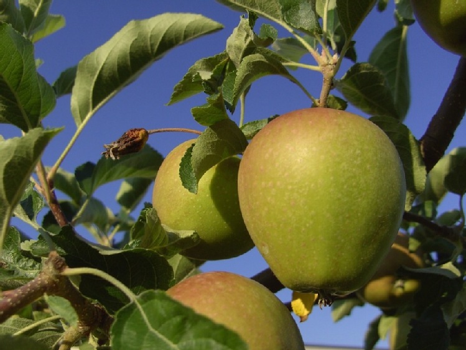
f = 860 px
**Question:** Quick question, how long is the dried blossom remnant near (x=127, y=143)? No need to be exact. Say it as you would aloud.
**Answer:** Two centimetres.

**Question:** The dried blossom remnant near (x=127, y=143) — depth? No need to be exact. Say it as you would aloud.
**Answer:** Thirty-eight centimetres.

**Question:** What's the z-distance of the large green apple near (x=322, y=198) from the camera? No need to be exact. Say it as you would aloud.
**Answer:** Thirty-one centimetres.

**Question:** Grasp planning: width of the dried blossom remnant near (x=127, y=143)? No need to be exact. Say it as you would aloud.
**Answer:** One centimetre.

